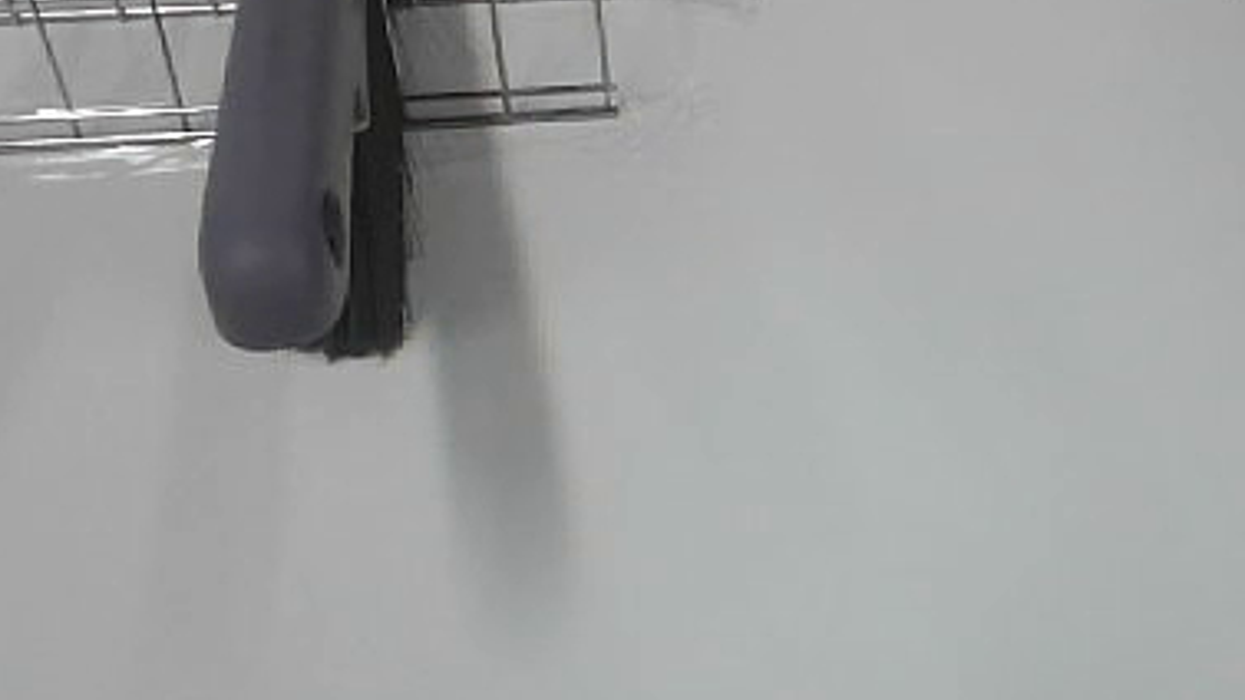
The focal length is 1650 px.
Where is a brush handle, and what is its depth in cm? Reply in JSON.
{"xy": [279, 239], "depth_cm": 33.2}
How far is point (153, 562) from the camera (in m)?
0.441
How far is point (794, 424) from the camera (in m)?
0.487
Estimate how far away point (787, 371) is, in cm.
50.1
